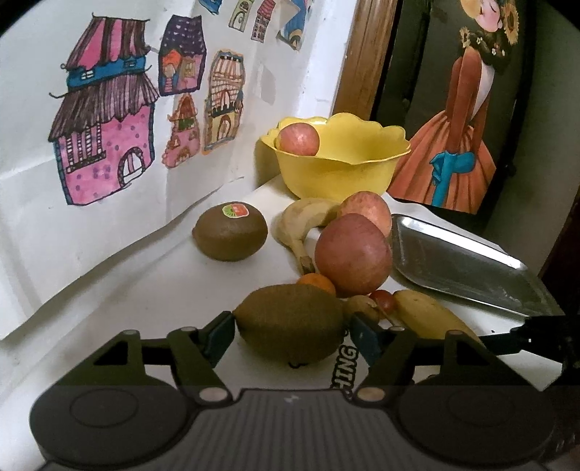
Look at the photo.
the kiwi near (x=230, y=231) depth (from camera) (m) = 0.21
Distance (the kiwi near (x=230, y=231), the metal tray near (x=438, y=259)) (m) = 0.28
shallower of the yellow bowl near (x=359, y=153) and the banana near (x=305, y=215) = banana
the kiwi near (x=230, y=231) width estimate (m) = 0.06
